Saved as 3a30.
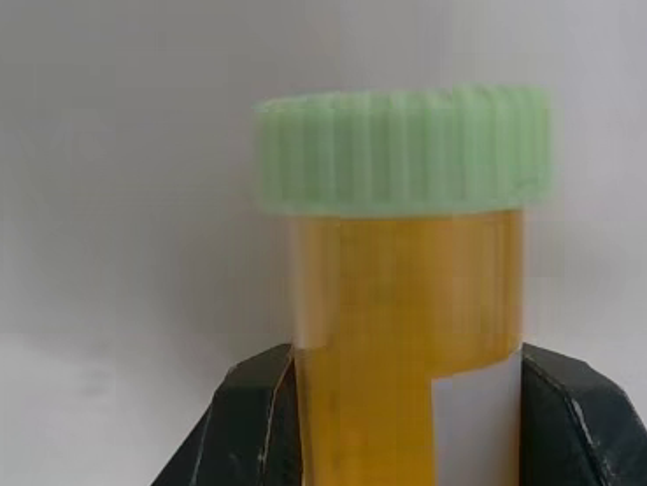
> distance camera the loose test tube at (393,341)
7.9 cm
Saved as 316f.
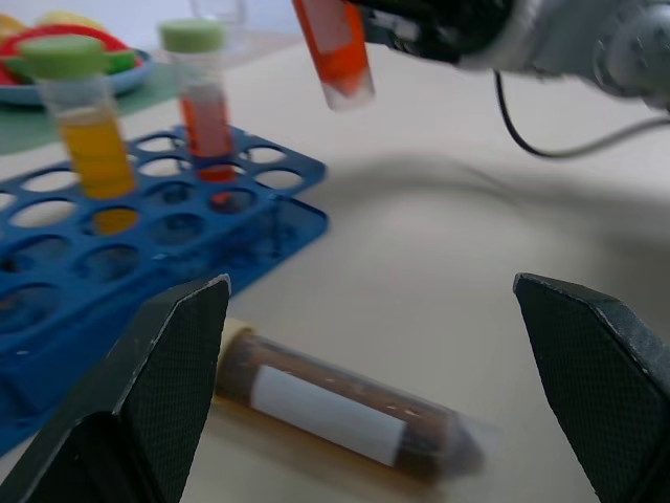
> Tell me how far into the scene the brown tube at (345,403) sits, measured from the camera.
15.1 cm
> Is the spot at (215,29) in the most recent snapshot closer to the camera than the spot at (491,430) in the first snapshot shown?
No
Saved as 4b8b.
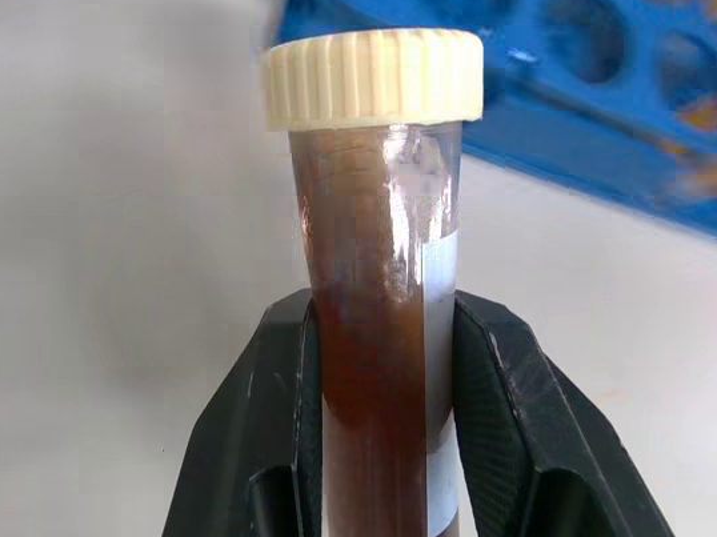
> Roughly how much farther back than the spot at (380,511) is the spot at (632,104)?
5.2 cm
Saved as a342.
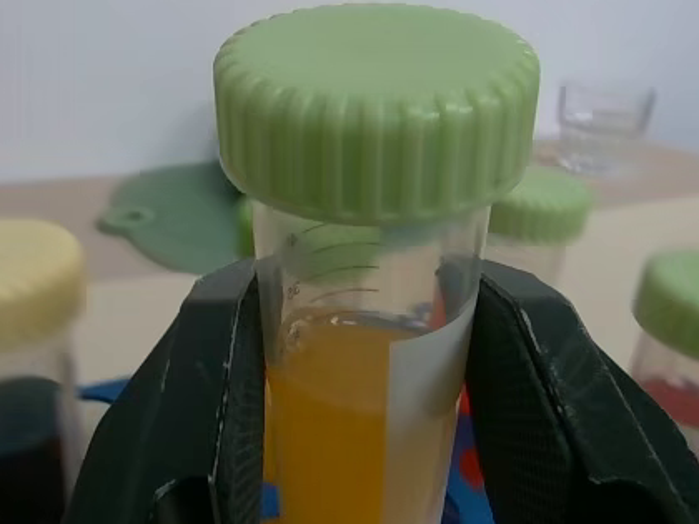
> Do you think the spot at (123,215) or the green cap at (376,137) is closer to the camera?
The green cap at (376,137)
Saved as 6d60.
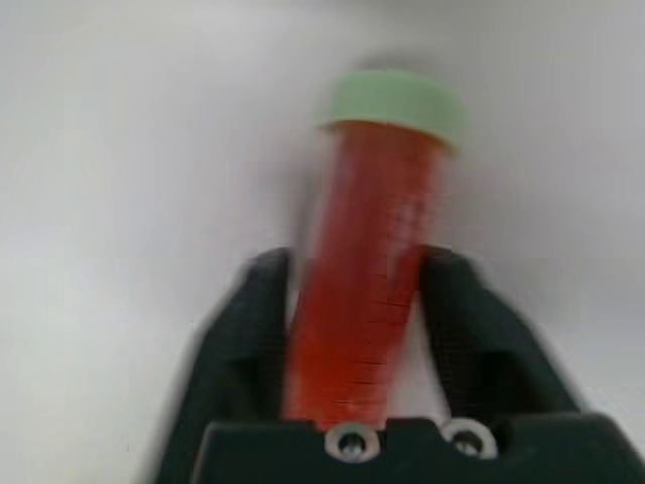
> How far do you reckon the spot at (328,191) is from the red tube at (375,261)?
2.0 cm
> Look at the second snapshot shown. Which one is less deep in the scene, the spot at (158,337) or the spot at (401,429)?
The spot at (158,337)
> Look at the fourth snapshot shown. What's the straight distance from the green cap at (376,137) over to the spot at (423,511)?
6.3 cm
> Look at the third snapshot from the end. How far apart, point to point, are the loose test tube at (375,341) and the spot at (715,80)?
14.0 cm
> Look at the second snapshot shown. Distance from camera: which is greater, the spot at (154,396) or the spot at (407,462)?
The spot at (407,462)
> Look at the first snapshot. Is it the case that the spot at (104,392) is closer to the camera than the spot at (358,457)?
No
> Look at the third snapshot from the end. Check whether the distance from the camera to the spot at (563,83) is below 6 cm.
No
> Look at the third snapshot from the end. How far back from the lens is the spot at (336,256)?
8.1 cm
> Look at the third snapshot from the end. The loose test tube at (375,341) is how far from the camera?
8.2 cm
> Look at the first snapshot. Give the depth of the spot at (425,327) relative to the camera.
7.8 cm
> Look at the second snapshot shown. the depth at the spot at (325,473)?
15.3 cm
